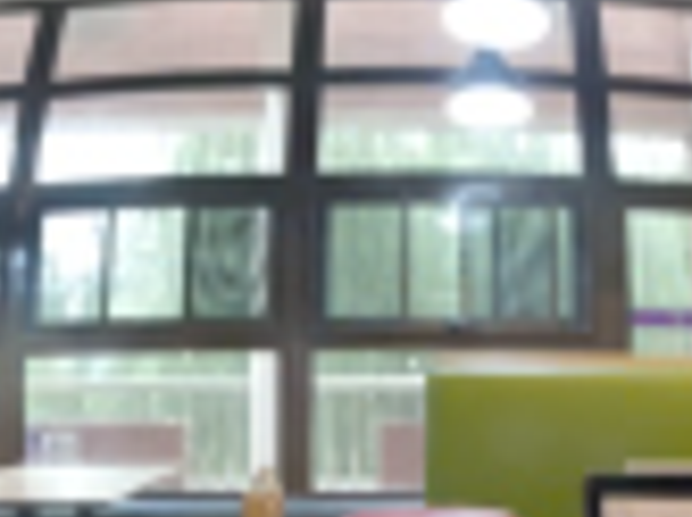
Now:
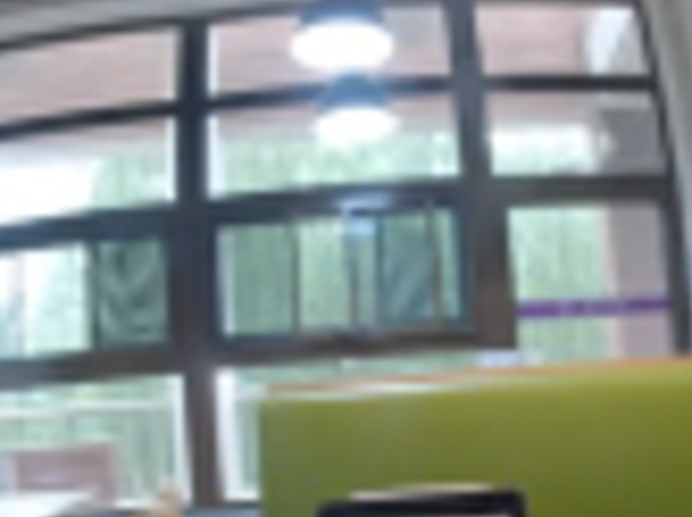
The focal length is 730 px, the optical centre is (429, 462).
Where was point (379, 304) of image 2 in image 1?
[492, 298]
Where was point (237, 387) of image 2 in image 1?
[333, 373]
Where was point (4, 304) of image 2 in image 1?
[90, 264]
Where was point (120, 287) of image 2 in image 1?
[216, 258]
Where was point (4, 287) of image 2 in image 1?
[92, 246]
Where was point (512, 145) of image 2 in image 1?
[633, 149]
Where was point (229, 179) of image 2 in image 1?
[337, 157]
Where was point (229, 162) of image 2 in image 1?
[337, 140]
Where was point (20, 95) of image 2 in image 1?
[122, 52]
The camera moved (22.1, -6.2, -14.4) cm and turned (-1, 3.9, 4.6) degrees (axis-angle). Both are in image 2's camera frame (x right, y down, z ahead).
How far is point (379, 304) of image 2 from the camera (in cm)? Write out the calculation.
Match in image 1: (492, 298)
Lens distortion: small
With the camera's turn undone = (492, 298) rotated by (1, -3.9, -4.6) degrees = (429, 283)
Disparity in x = 429 - 379 = 50 px
Pixels from centre = 429 - 429 = 0 px
Depth = (focal length * move right - pixels from centre * move ahead) / disparity = (730 * 22.1 - 0 * (-14.4)) / 50 = (16133 - 0) / 50 = 16133 / 50 = 322.7 cm
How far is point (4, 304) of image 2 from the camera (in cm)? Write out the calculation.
Match in image 1: (90, 264)
Lens distortion: too large to triangulate
Depth by eye: about 290.8 cm
